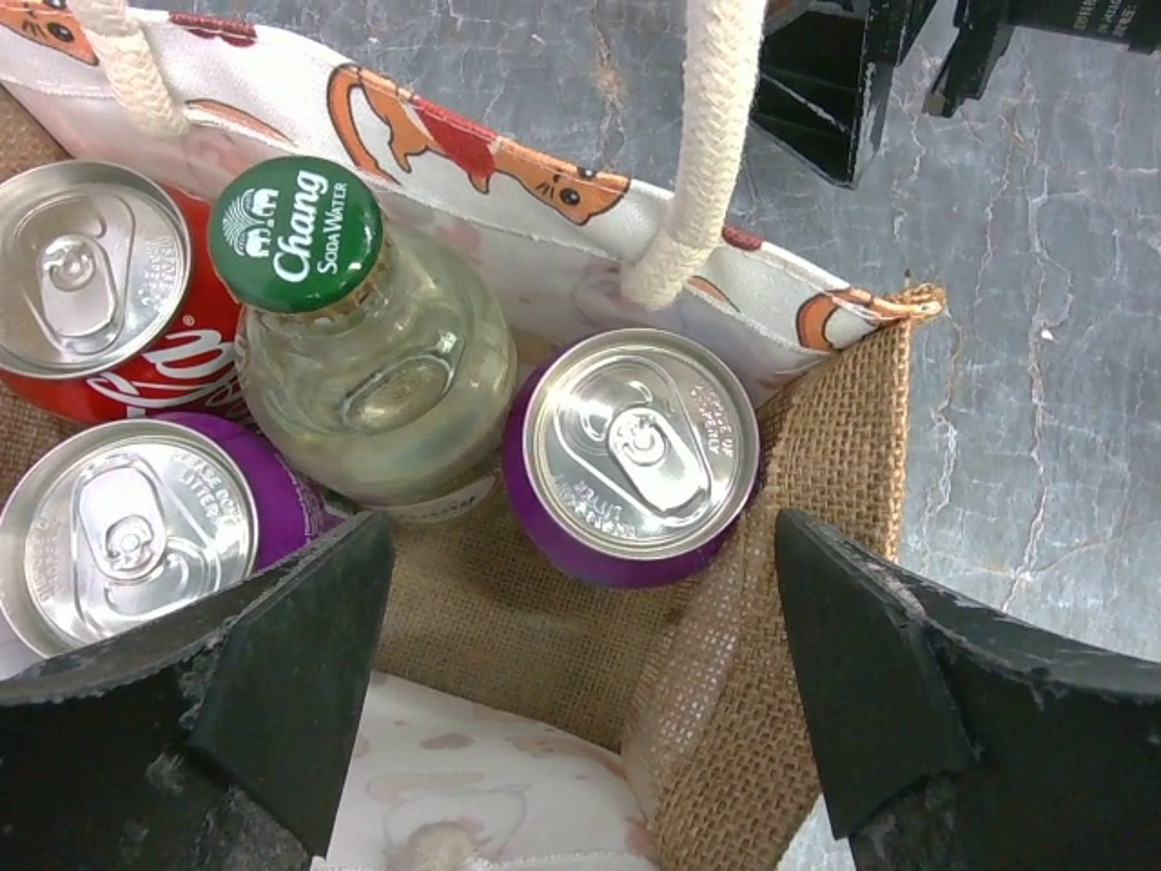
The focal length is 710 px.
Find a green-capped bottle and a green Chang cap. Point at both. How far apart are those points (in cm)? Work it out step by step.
Green-capped bottle: at (376, 354), depth ≈ 14.1 cm
Green Chang cap: at (296, 225), depth ≈ 11.0 cm
Offset across the image ≈ 1.7 cm
Depth offset = 14.1 − 11.0 = 3.1 cm
Distance = √(offset across the image² + depth offset²) = √(1.7² + 3.1²) = 3.5 cm
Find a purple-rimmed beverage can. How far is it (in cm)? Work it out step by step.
Pixel: (630, 436)
Edges: (631, 329), (631, 587)
Size in the image = 587 − 329 = 258 px
Real size ≈ 6.1 cm
Depth = focal length × real size ÷ size in the image = 710 × 6.1 ÷ 258 = 16.8 cm
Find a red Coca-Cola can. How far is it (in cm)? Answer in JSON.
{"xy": [118, 316], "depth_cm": 15.9}
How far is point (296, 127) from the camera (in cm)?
15.6
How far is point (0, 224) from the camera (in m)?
0.16
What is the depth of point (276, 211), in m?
0.11
